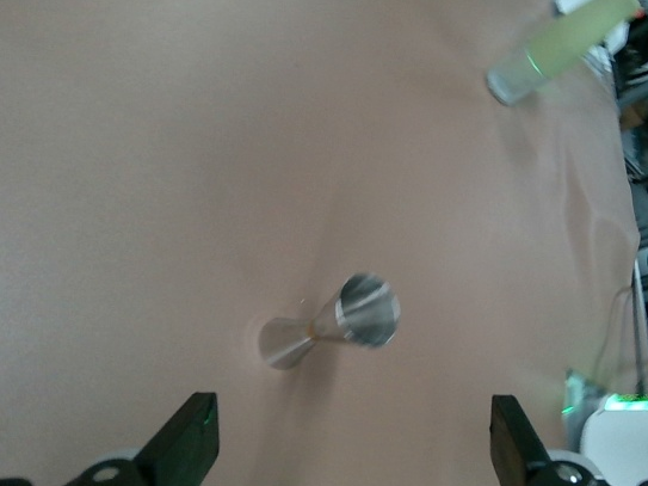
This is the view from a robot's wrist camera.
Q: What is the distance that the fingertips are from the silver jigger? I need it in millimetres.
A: 115 mm
